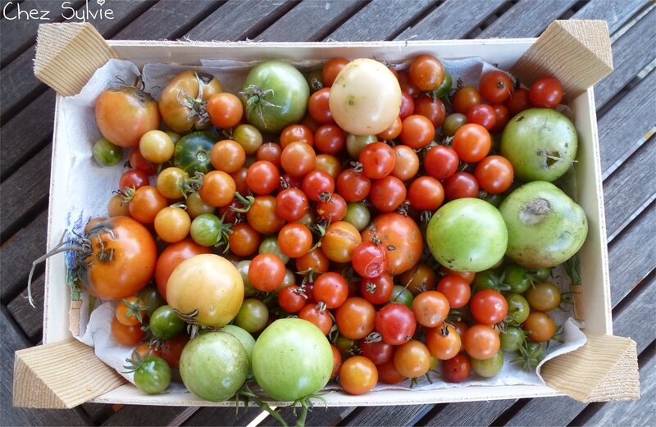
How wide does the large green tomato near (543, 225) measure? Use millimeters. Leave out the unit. 63
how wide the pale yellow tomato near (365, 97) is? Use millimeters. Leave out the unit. 53
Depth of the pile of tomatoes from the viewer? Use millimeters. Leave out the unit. 478
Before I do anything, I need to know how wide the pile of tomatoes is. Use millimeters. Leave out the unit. 330
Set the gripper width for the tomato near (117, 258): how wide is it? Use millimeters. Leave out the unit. 62
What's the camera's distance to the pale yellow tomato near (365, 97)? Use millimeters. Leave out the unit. 438
